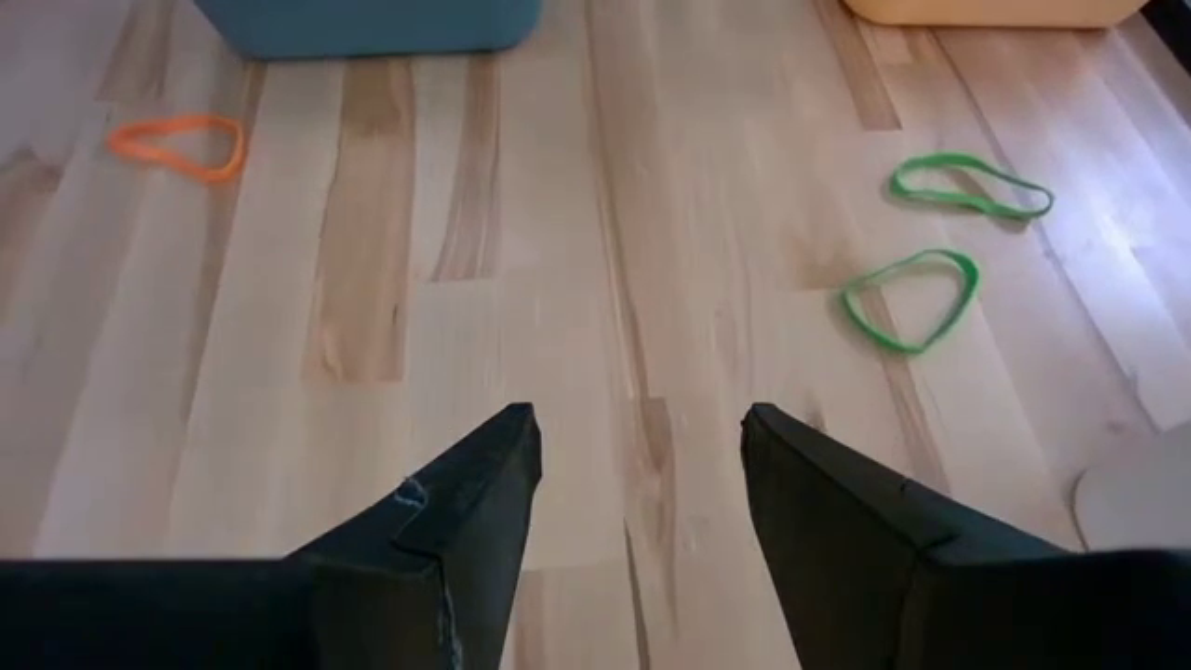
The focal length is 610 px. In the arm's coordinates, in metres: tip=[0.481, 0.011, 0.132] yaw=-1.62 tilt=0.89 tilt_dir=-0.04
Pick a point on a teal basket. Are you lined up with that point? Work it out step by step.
Teal basket: pixel (382, 30)
Spot straight below the gripper: (624, 561)
Gap right in the image: about -0.126 m
Gap up in the image: about 0.265 m
Image right, in the arm's axes = (cos(yaw), sin(yaw)) = (cos(-1.62), sin(-1.62)) = (-0.049, -0.999)
Image up, in the arm's axes = (-sin(yaw), cos(yaw)) = (0.999, -0.049)
Move = gap right * image right + gap up * image up = -0.126 * (-0.049, -0.999) + 0.265 * (0.999, -0.049) = (0.271, 0.113) m
Target = tip + move = (0.481, 0.011) + (0.271, 0.113) = (0.752, 0.124) m
Distance to move = sqrt(0.271^2 + 0.113^2) = 0.294 m
Lined up (within 0.02 m)? 0.294 >= 0.02, so no
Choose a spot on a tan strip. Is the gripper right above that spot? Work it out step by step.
Tan strip: pixel (473, 226)
Spot straight below the gripper: (624, 561)
Gap right in the image: about -0.071 m
Gap up in the image: about 0.153 m
Image right, in the arm's axes = (cos(yaw), sin(yaw)) = (cos(-1.62), sin(-1.62)) = (-0.049, -0.999)
Image up, in the arm's axes = (-sin(yaw), cos(yaw)) = (0.999, -0.049)
Move = gap right * image right + gap up * image up = -0.071 * (-0.049, -0.999) + 0.153 * (0.999, -0.049) = (0.156, 0.063) m
Target = tip + move = (0.481, 0.011) + (0.156, 0.063) = (0.637, 0.074) m
Distance to move = sqrt(0.156^2 + 0.063^2) = 0.168 m
Lined up (within 0.02 m)? 0.168 >= 0.02, so no
